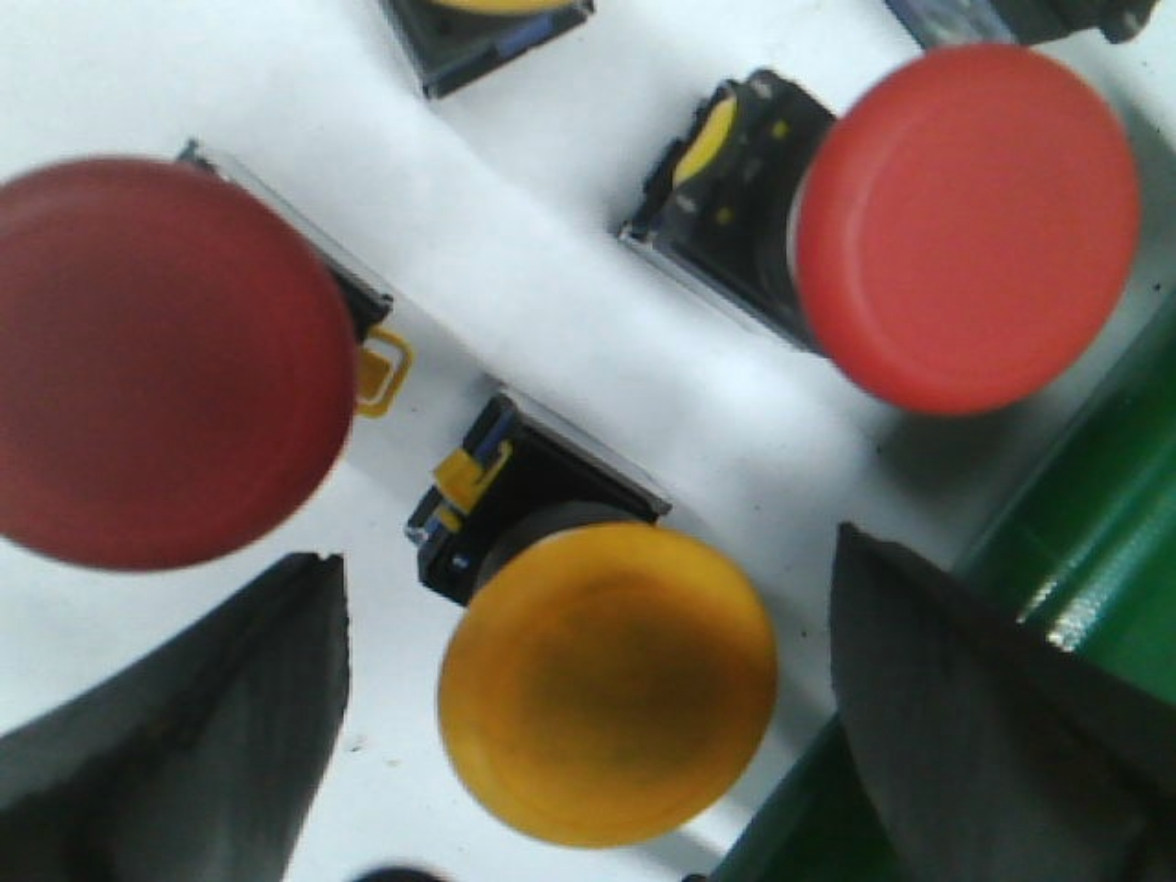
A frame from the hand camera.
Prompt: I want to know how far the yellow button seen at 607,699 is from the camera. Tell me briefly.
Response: Around 9.7 cm.

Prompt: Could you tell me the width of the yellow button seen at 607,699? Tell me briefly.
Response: 3.7 cm

